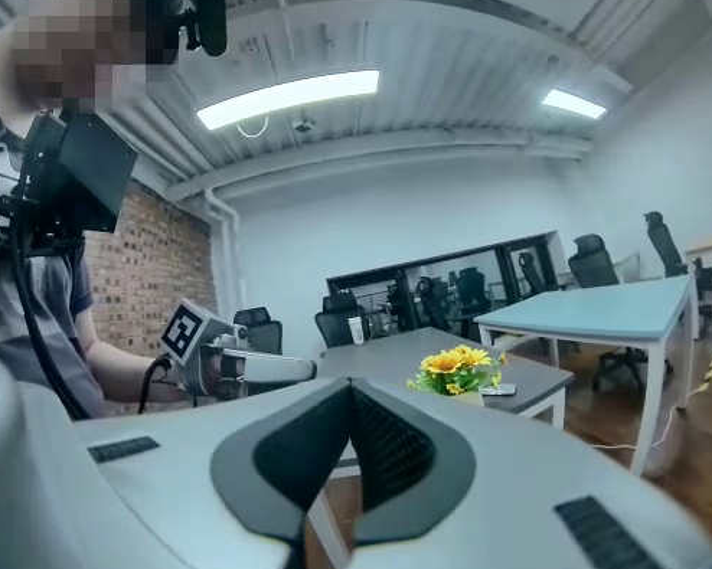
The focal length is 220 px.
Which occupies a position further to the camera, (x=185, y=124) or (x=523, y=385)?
(x=185, y=124)

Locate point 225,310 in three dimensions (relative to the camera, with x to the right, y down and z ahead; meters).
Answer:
(-1.442, 0.308, 2.196)

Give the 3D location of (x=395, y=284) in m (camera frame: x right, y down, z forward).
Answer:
(0.489, 0.003, 2.664)

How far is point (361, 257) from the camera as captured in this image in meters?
2.35

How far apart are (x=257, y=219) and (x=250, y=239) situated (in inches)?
10.12

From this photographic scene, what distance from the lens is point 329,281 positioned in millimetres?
2343

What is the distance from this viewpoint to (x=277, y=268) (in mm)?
2293

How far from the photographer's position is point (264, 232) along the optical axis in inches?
91.67

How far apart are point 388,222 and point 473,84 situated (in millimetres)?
1775

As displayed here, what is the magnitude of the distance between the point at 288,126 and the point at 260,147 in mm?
430

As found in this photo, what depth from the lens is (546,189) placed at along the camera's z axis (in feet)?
8.54

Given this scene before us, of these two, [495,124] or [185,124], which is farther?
[495,124]

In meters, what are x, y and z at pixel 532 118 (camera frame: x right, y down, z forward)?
(2.414, -2.161, 1.972)

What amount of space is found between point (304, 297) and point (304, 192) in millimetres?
1238

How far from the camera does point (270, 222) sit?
7.690ft

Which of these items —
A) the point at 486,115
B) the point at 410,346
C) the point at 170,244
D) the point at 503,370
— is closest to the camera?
the point at 503,370

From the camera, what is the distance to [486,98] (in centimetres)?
171.1

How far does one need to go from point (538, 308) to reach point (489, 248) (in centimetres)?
150.8

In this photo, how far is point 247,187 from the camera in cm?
184.4

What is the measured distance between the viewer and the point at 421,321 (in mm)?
2636

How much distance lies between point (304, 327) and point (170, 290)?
1328 millimetres

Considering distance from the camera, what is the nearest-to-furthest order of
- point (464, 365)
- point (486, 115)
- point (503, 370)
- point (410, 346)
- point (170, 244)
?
point (464, 365) < point (503, 370) < point (410, 346) < point (170, 244) < point (486, 115)

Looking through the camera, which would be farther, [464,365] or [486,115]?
[486,115]
